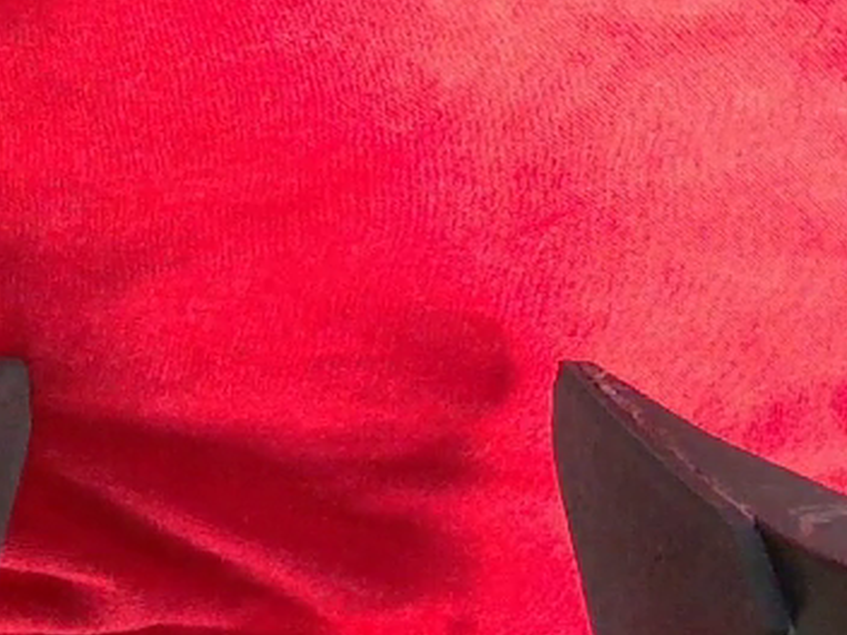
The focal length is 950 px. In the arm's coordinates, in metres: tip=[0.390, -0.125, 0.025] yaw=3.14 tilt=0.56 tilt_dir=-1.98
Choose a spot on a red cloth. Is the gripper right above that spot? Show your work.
Red cloth: pixel (285, 66)
Going straight down, the gripper lands at: (271, 350)
Gap right in the picture ≈ 0.002 m
Gap up in the picture ≈ 0.048 m
Picture right, in the arm's axes = (cos(yaw), sin(yaw)) = (cos(3.14), sin(3.14)) = (-1.000, 0.002)
Picture up, in the arm's axes = (-sin(yaw), cos(yaw)) = (-0.002, -1.000)
Move = gap right · picture right + gap up · picture up = 0.002 · (-1.000, 0.002) + 0.048 · (-0.002, -1.000) = (-0.002, -0.048) m
Goal = tip + move = (0.390, -0.125) + (-0.002, -0.048) = (0.388, -0.173) m
Distance to move = √((-0.002)² + (-0.048)²) = 0.048 m
Lined up (within 0.02 m)? 0.048 ≥ 0.02, so no
